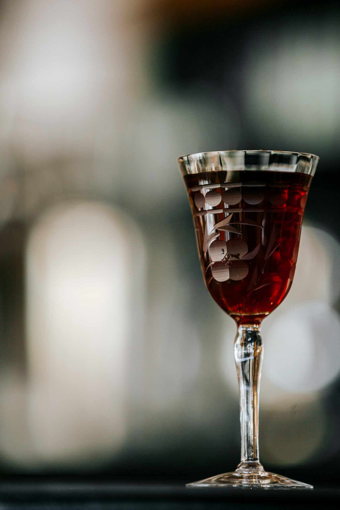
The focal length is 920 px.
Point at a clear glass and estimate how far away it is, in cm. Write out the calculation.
Location: (248, 265)
Opposite edges: (246, 150), (251, 487)
Size in pixels = √((251 − 246)² + (487 − 150)²) = 337 px
True size ≈ 15.2 cm
Depth = focal length × true size / size in pixels = 920 × 15.2 / 337 = 41.5 cm
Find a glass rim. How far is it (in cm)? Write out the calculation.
Location: (246, 151)
Opposite edges: (177, 158), (315, 154)
Size in pixels = √((315 − 177)² + (158 − 154)²) = 138 px
True size ≈ 6.2 cm
Depth = focal length × true size / size in pixels = 920 × 6.2 / 138 = 41.3 cm
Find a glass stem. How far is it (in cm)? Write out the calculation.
Location: (249, 392)
Opposite edges: (248, 325), (249, 470)
Size in pixels = √((249 − 248)² + (470 − 325)²) = 145 px
True size ≈ 6.5 cm
Depth = focal length × true size / size in pixels = 920 × 6.5 / 145 = 41.2 cm
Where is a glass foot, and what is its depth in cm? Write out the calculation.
Location: (250, 480)
Opposite edges: (186, 484), (312, 486)
Size in pixels = √((312 − 186)² + (486 − 484)²) = 126 px
True size ≈ 5.4 cm
Depth = focal length × true size / size in pixels = 920 × 5.4 / 126 = 39.4 cm
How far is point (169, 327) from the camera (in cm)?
59.2
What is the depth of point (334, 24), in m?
0.592
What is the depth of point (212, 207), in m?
0.419
